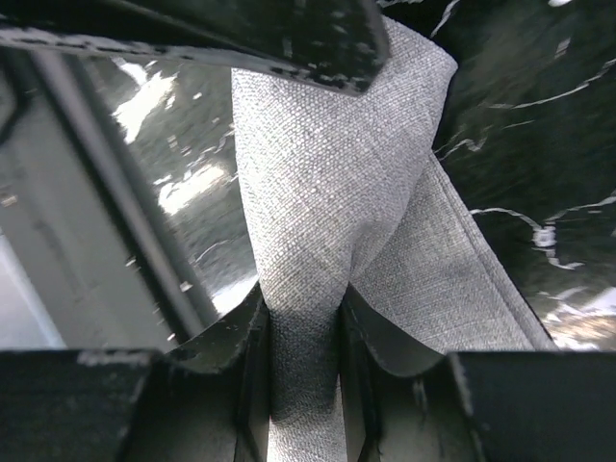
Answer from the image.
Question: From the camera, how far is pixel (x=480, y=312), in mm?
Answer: 129

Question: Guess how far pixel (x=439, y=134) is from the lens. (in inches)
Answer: 4.8

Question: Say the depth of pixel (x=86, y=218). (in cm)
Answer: 22.1

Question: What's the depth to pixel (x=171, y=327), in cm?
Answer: 21.7

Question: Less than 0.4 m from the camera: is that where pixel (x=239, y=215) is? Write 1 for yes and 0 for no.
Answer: 1

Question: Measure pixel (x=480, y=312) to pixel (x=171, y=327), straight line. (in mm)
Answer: 167

